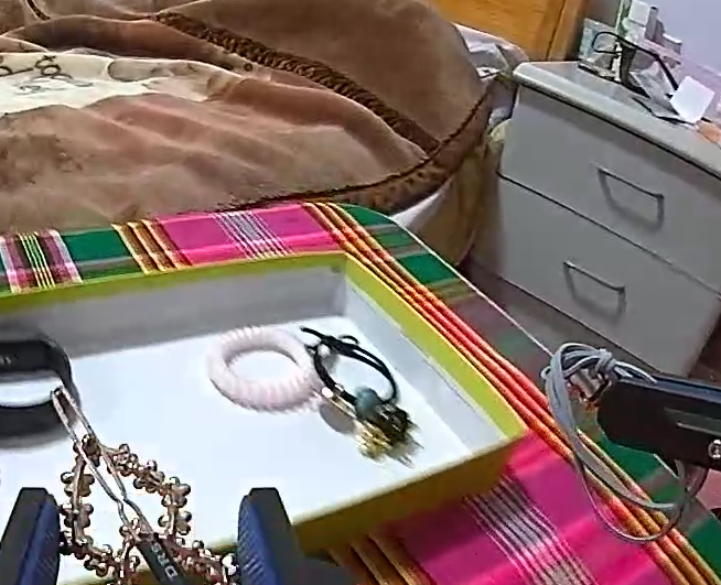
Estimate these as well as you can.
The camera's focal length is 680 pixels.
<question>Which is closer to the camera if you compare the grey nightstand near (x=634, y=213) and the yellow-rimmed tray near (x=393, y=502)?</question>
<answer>the yellow-rimmed tray</answer>
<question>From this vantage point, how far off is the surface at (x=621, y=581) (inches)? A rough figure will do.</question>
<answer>11 inches</answer>
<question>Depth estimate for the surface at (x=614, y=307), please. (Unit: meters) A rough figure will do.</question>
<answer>0.95 meters</answer>
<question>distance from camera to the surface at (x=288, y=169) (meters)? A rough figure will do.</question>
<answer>0.72 meters</answer>
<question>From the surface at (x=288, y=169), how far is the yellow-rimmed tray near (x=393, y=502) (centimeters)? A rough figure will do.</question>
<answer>52 centimeters</answer>
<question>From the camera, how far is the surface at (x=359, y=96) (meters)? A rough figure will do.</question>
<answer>0.91 meters</answer>
